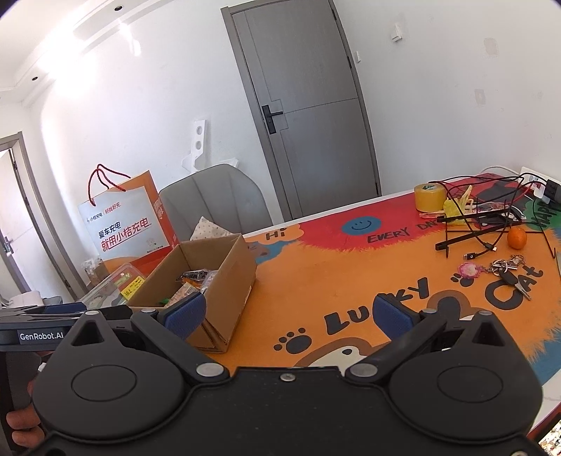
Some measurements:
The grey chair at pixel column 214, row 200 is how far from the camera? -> about 110.5 centimetres
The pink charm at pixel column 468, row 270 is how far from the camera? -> about 34.4 centimetres
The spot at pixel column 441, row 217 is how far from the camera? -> about 48.1 centimetres
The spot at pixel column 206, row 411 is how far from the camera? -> about 4.2 centimetres
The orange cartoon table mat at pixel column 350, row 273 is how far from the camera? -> about 44.3 centimetres
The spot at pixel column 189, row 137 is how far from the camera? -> about 186.5 centimetres
